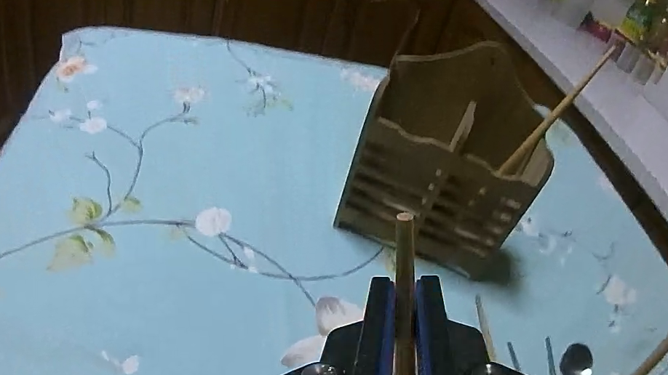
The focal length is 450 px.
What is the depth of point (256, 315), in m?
0.303
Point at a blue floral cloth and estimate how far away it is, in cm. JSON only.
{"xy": [144, 251], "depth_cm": 30.3}
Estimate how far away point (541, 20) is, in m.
1.215
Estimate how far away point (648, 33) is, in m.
1.193
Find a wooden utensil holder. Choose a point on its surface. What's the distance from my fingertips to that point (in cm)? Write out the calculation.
Where the fingertips would meet: at (399, 293), depth ≈ 13.1 cm
Wooden utensil holder: at (431, 117), depth ≈ 39.1 cm
Forward = object depth - fingertip depth = 39.1 - 13.1 = 26.0 cm
Right of the fingertips ≈ 2.8 cm
Down from the fingertips ≈ -8.7 cm
Distance = √(forward² + right² + down²) = √(26.0² + 2.8² + (-8.7)²) = 27.6 cm
